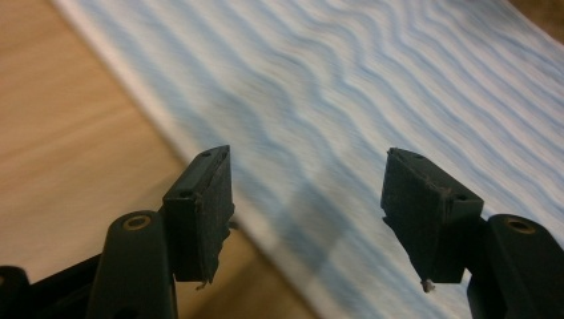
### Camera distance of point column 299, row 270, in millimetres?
Point column 299, row 270 sits about 115 millimetres away.

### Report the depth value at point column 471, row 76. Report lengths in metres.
Depth: 0.182 metres.

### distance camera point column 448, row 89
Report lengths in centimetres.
17.3 centimetres.

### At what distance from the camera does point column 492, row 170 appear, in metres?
0.153 metres from the camera.

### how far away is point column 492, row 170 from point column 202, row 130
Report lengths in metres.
Approximately 0.152 metres.

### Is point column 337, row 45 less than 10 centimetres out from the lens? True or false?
False.

